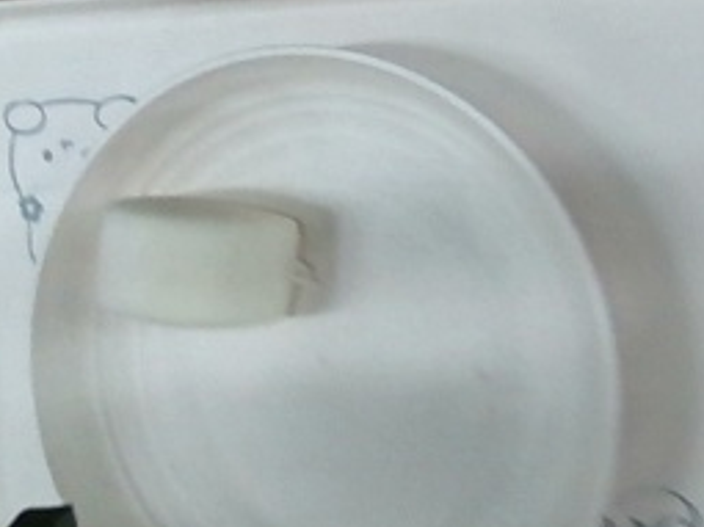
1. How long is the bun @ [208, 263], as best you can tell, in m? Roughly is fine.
That's around 0.06 meters.
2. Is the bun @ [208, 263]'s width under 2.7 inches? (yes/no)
yes
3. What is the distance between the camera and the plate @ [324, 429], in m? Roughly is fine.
Depth: 0.34 meters.
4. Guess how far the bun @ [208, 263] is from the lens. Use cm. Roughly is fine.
32 centimeters or so.
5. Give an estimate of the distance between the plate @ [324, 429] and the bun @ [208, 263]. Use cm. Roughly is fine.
Straight line: 7 centimeters.
